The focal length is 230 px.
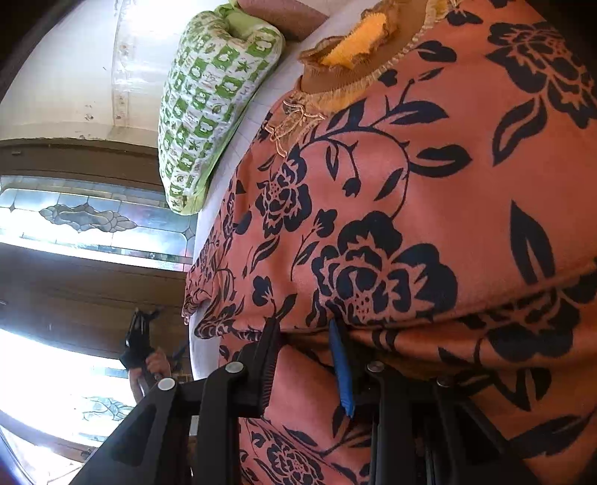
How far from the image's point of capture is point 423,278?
76 mm

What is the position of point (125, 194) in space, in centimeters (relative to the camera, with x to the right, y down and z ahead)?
(-84.1, -32.2, 81.7)

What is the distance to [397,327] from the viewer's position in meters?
0.085

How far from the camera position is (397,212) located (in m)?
0.091

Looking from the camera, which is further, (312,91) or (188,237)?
(188,237)

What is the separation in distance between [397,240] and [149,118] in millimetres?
1254

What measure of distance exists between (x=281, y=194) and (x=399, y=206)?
107mm

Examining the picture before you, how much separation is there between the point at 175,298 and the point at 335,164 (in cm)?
99.7

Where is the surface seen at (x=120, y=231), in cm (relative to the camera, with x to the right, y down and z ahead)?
(-83.1, -14.4, 79.8)

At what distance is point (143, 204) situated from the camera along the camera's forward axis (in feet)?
2.862

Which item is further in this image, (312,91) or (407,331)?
(312,91)

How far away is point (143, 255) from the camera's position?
33.67 inches

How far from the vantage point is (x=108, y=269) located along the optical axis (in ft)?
2.412

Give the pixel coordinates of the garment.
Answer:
(410, 224)

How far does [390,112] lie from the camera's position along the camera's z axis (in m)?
0.095

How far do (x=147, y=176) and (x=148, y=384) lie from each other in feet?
3.228

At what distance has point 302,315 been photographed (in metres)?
0.130

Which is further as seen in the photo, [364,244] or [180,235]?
[180,235]
